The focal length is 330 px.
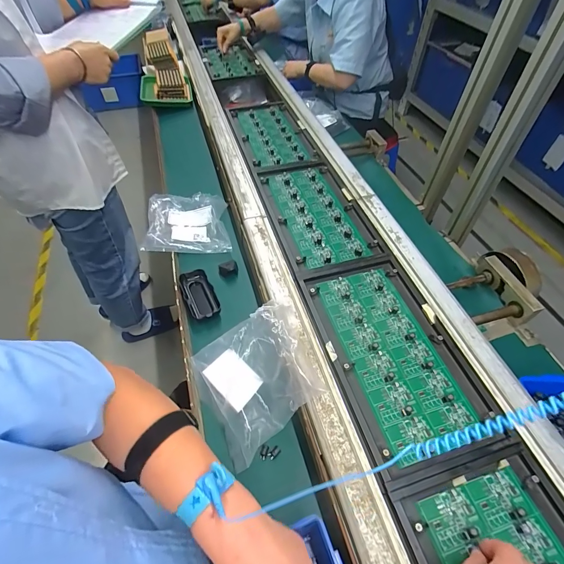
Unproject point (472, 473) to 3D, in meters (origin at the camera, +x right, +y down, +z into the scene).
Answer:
(0.231, 0.233, 0.395)

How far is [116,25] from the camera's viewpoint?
2.627ft

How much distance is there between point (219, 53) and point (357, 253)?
107.1cm

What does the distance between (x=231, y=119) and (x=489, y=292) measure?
0.81 m

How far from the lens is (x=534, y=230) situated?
1.56m

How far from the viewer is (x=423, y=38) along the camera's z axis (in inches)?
79.40

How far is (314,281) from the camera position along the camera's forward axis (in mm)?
572

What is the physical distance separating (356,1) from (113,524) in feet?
4.15

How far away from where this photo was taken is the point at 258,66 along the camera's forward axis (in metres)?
1.13

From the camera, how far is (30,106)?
605 millimetres

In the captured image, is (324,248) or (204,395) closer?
(204,395)

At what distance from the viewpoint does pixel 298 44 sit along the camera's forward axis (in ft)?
4.67

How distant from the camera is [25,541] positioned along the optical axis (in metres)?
0.20

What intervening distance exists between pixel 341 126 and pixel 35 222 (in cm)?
95.6

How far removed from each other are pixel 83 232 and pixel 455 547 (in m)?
0.97

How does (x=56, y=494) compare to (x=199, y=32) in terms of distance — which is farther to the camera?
(x=199, y=32)

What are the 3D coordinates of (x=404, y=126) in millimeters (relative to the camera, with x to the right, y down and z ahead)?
(806, -1024, 2137)

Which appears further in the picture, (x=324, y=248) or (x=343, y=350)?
(x=324, y=248)

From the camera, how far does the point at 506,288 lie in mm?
646

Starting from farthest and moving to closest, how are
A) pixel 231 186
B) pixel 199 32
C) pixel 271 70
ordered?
pixel 199 32 → pixel 271 70 → pixel 231 186

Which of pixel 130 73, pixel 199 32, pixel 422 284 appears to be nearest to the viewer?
pixel 422 284

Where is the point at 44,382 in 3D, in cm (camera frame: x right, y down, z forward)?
(-20.3, 8.5, 27.8)

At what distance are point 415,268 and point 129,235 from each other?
0.85 m
